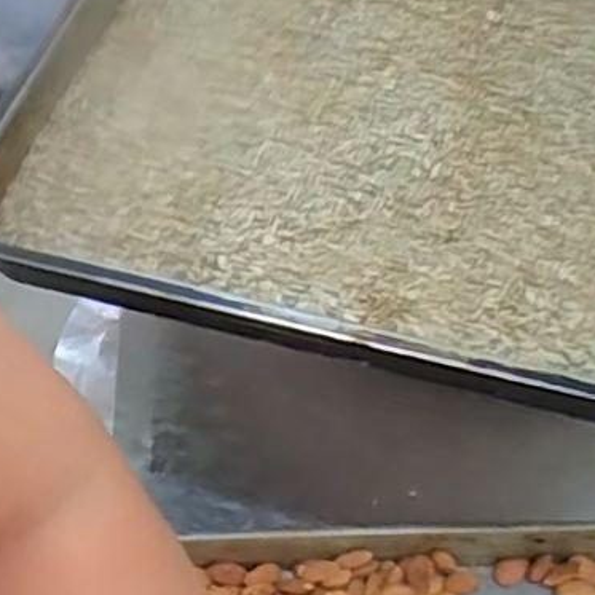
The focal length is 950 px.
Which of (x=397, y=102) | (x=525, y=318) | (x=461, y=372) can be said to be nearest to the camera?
(x=461, y=372)

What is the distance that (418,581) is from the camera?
0.516m

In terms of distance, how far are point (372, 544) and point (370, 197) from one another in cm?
18.8

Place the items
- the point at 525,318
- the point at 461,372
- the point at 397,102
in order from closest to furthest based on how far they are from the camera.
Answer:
the point at 461,372 → the point at 525,318 → the point at 397,102

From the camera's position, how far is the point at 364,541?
1.682ft

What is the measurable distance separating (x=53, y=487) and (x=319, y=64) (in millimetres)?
388

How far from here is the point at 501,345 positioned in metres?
0.461

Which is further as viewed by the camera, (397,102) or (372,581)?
(397,102)

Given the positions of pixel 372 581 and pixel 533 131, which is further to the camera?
pixel 533 131

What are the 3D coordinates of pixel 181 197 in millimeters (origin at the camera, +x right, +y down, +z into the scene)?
(-62, -52, 500)

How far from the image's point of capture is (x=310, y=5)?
0.626 meters

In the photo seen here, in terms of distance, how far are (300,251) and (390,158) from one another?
3.60 inches

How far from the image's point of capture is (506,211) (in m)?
0.519

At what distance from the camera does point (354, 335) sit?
0.408 m

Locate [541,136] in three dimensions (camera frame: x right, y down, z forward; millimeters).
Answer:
(140, -92, 571)

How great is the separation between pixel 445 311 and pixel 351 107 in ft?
0.510

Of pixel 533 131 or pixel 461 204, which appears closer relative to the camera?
pixel 461 204

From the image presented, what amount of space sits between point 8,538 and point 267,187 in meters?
0.288

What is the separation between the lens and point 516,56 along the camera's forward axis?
61.8cm

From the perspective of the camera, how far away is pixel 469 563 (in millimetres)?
529

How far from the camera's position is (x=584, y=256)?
1.646ft

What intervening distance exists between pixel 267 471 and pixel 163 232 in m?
0.162

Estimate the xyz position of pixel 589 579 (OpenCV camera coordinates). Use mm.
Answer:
(162, 158, 532)
